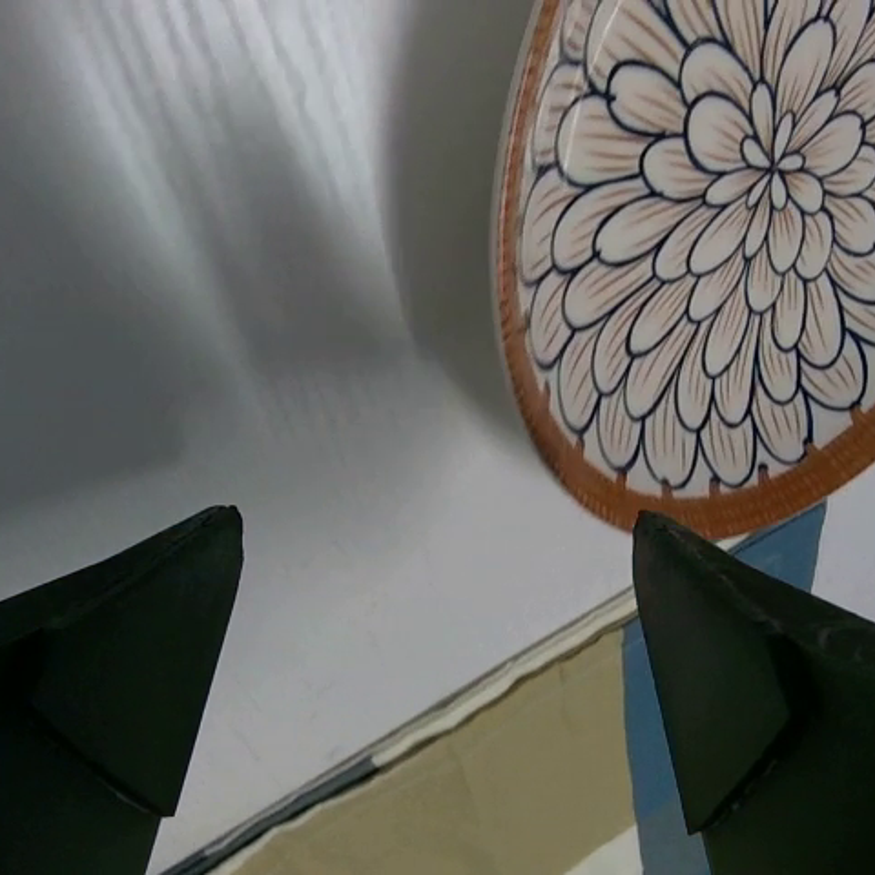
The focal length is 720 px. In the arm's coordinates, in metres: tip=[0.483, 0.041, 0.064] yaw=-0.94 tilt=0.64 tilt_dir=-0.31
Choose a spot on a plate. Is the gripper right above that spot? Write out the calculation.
Plate: pixel (782, 237)
Spot straight below the gripper: (349, 434)
Offset right in the picture ≈ 0.132 m
Offset up in the picture ≈ 0.037 m
Picture right, in the arm's axes = (cos(yaw), sin(yaw)) = (cos(-0.94), sin(-0.94)) = (0.590, -0.808)
Picture up, in the arm's axes = (-sin(yaw), cos(yaw)) = (0.808, 0.590)
Move = offset right × picture right + offset up × picture up = 0.132 × (0.590, -0.808) + 0.037 × (0.808, 0.590) = (0.108, -0.085) m
Goal = tip + move = (0.483, 0.041) + (0.108, -0.085) = (0.591, -0.044) m
Length of the move = √(0.108² + (-0.085)²) = 0.137 m
Lined up (within 0.02 m)? 0.137 ≥ 0.02, so no
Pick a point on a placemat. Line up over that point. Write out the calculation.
Placemat: pixel (491, 802)
Spot straight below the gripper: (349, 434)
Offset right in the picture ≈ 0.049 m
Offset up in the picture ≈ -0.194 m
Picture right, in the arm's axes = (cos(yaw), sin(yaw)) = (cos(-0.94), sin(-0.94)) = (0.590, -0.808)
Picture up, in the arm's axes = (-sin(yaw), cos(yaw)) = (0.808, 0.590)
Move = offset right × picture right + offset up × picture up = 0.049 × (0.590, -0.808) + (-0.194) × (0.808, 0.590) = (-0.128, -0.154) m
Goal = tip + move = (0.483, 0.041) + (-0.128, -0.154) = (0.355, -0.113) m
Length of the move = √((-0.128)² + (-0.154)²) = 0.200 m
Lined up to begin with (within 0.02 m)? 0.200 ≥ 0.02, so no
